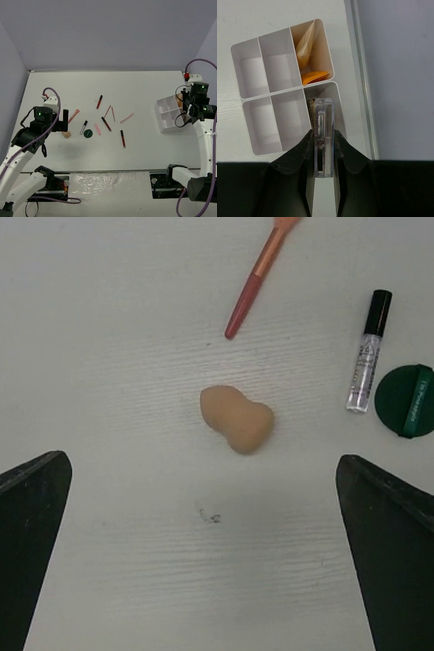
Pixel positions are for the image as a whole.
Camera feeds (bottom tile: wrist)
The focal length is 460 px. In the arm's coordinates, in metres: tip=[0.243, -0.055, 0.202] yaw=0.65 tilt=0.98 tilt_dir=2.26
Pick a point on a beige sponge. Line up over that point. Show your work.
Beige sponge: at (237, 419)
Spot straight below the gripper: (228, 457)
Error right in the image ≈ 0.007 m
Error up in the image ≈ 0.026 m
Image right, in the arm's axes = (cos(yaw), sin(yaw)) = (cos(0.65), sin(0.65)) = (0.796, 0.605)
Image up, in the arm's axes = (-sin(yaw), cos(yaw)) = (-0.605, 0.796)
Move = error right × image right + error up × image up = 0.007 × (0.796, 0.605) + 0.026 × (-0.605, 0.796) = (-0.010, 0.025) m
Target = tip + move = (0.243, -0.055) + (-0.010, 0.025) = (0.233, -0.030) m
Distance to move = √((-0.010)² + 0.025²) = 0.027 m
Lined up before the move (within 0.02 m)? 0.027 ≥ 0.02, so no
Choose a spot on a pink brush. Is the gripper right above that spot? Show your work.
Pink brush: at (261, 269)
Spot straight below the gripper: (228, 457)
Error right in the image ≈ 0.025 m
Error up in the image ≈ 0.139 m
Image right, in the arm's axes = (cos(yaw), sin(yaw)) = (cos(0.65), sin(0.65)) = (0.796, 0.605)
Image up, in the arm's axes = (-sin(yaw), cos(yaw)) = (-0.605, 0.796)
Move = error right × image right + error up × image up = 0.025 × (0.796, 0.605) + 0.139 × (-0.605, 0.796) = (-0.064, 0.126) m
Target = tip + move = (0.243, -0.055) + (-0.064, 0.126) = (0.179, 0.071) m
Distance to move = √((-0.064)² + 0.126²) = 0.141 m
Lined up (within 0.02 m)? 0.141 ≥ 0.02, so no
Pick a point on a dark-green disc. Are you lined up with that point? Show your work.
Dark-green disc: at (411, 400)
Spot straight below the gripper: (228, 457)
Error right in the image ≈ 0.130 m
Error up in the image ≈ 0.041 m
Image right, in the arm's axes = (cos(yaw), sin(yaw)) = (cos(0.65), sin(0.65)) = (0.796, 0.605)
Image up, in the arm's axes = (-sin(yaw), cos(yaw)) = (-0.605, 0.796)
Move = error right × image right + error up × image up = 0.130 × (0.796, 0.605) + 0.041 × (-0.605, 0.796) = (0.079, 0.111) m
Target = tip + move = (0.243, -0.055) + (0.079, 0.111) = (0.322, 0.056) m
Distance to move = √(0.079² + 0.111²) = 0.136 m
Lined up (within 0.02 m)? 0.136 ≥ 0.02, so no
